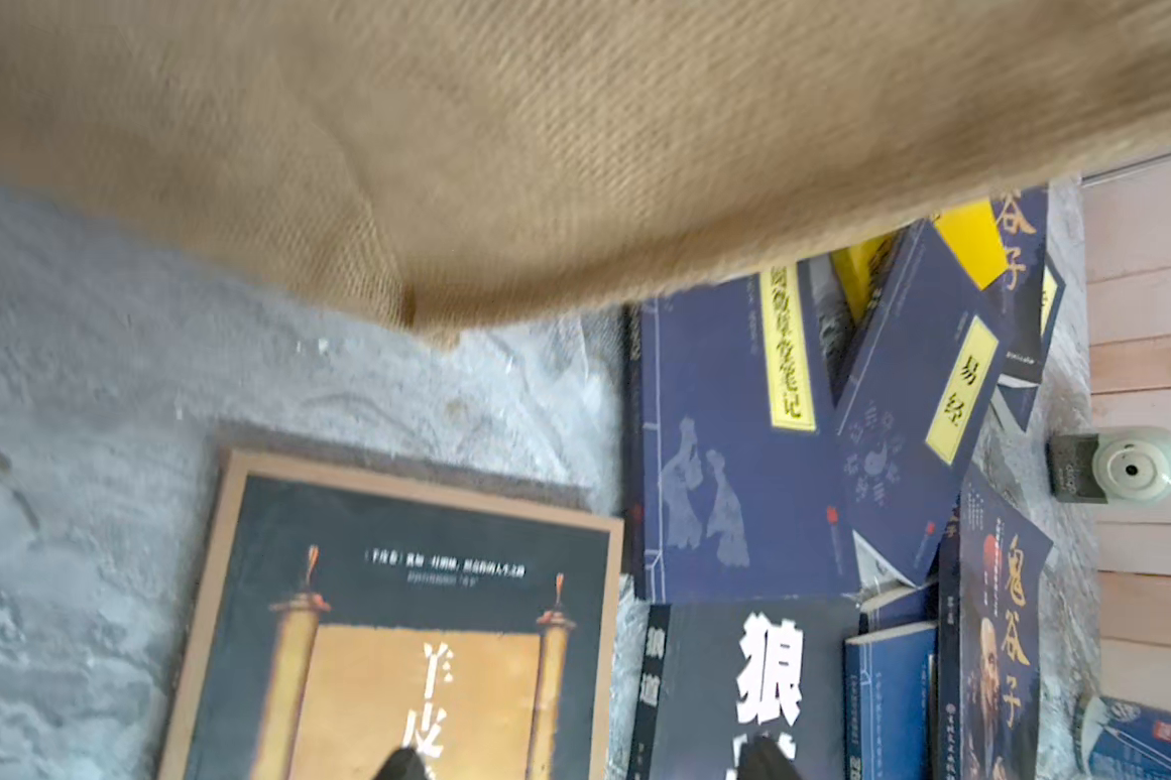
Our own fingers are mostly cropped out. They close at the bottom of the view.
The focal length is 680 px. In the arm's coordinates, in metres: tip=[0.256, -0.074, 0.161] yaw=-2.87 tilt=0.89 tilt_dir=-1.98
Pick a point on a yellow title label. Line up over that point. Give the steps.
Yellow title label: pixel (793, 410)
Spot straight below the gripper: (302, 637)
Offset right in the image ≈ 0.233 m
Offset up in the image ≈ 0.081 m
Image right, in the arm's axes = (cos(yaw), sin(yaw)) = (cos(-2.87), sin(-2.87)) = (-0.963, -0.268)
Image up, in the arm's axes = (-sin(yaw), cos(yaw)) = (0.268, -0.963)
Move = offset right × image right + offset up × image up = 0.233 × (-0.963, -0.268) + 0.081 × (0.268, -0.963) = (-0.203, -0.140) m
New position = tip + move = (0.256, -0.074) + (-0.203, -0.140) = (0.053, -0.214) m
Length of the move = √((-0.203)² + (-0.140)²) = 0.247 m
Already lined up (within 0.02 m)? 0.247 ≥ 0.02, so no
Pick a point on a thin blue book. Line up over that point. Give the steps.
Thin blue book: pixel (738, 524)
Spot straight below the gripper: (302, 637)
Offset right in the image ≈ 0.186 m
Offset up in the image ≈ 0.028 m
Image right, in the arm's axes = (cos(yaw), sin(yaw)) = (cos(-2.87), sin(-2.87)) = (-0.963, -0.268)
Image up, in the arm's axes = (-sin(yaw), cos(yaw)) = (0.268, -0.963)
Move = offset right × image right + offset up × image up = 0.186 × (-0.963, -0.268) + 0.028 × (0.268, -0.963) = (-0.172, -0.077) m
New position = tip + move = (0.256, -0.074) + (-0.172, -0.077) = (0.084, -0.151) m
Length of the move = √((-0.172)² + (-0.077)²) = 0.188 m
Already lined up (within 0.02 m)? 0.188 ≥ 0.02, so no
